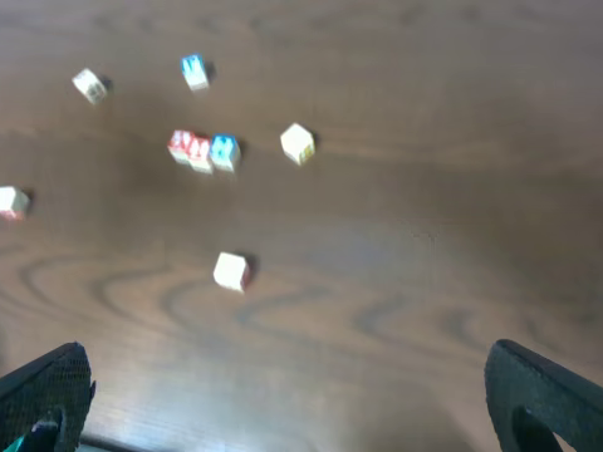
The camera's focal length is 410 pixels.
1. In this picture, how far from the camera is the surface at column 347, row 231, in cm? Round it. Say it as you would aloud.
Fifty centimetres.
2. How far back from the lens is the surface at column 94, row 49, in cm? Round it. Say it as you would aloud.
Sixty-seven centimetres.
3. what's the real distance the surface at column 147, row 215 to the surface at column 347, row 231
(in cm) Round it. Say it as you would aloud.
Twenty-six centimetres.
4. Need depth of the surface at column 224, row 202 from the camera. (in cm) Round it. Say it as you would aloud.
Fifty-three centimetres.
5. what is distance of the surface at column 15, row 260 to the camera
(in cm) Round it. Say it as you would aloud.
Fifty-three centimetres.
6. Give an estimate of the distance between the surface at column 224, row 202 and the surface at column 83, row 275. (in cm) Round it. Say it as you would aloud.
Twenty centimetres.
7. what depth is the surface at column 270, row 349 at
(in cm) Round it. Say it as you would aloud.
Forty-five centimetres.
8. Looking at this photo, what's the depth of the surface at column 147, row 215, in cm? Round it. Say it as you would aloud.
Fifty-three centimetres.
